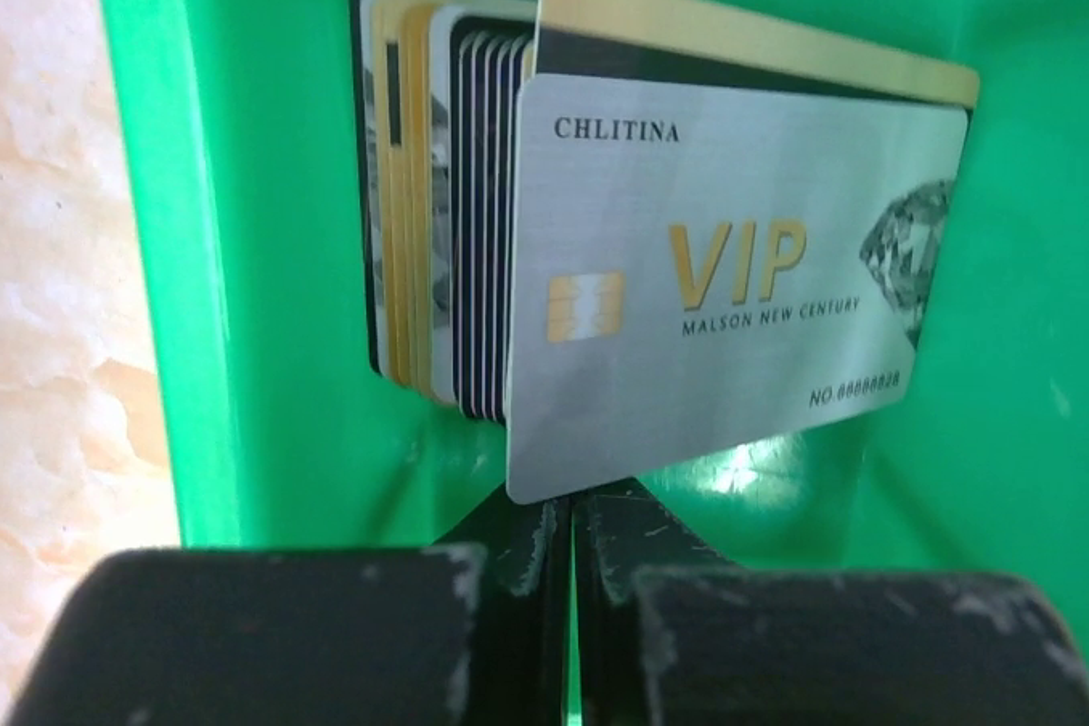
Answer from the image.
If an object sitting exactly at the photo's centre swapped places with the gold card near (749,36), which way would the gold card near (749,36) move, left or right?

left

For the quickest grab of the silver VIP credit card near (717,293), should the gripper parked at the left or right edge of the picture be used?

right

